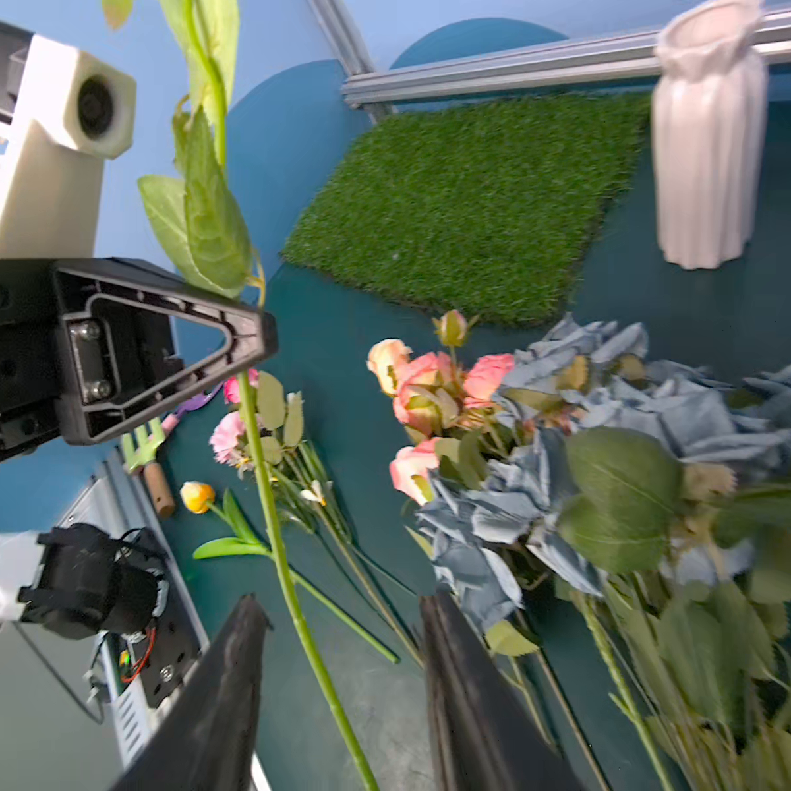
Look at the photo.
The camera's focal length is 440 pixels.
> Quick one: lateral offset from the jaws to the vase near (709, 105)? Tell me briefly.
It's 9.3 in to the right.
> Along the gripper's pointing direction, would the vase near (709, 105) lie beyond a 5 in advance? Reply YES or NO.
YES
> In the gripper's frame of reference, is the vase near (709, 105) up or down from the jaws' axis, and how much? Tell me briefly.
Go 4.1 in up.
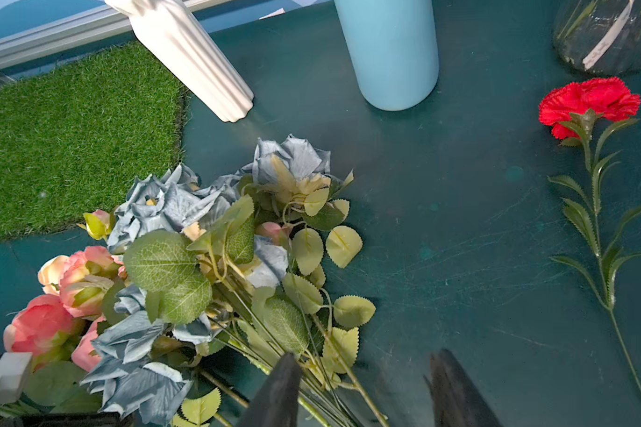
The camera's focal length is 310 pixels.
> Quick one: lateral offset from the jaws to the red carnation near (603, 94)? Tell me briefly.
It's 8.4 in to the right.
> Along the gripper's pointing direction, would the vase near (167, 28) lie beyond a 7 in advance? Reply YES or NO.
YES
> In the gripper's frame of reference, is the vase near (167, 28) up or down from the jaws' axis, and how much? Tell me briefly.
Go 3.5 in up.
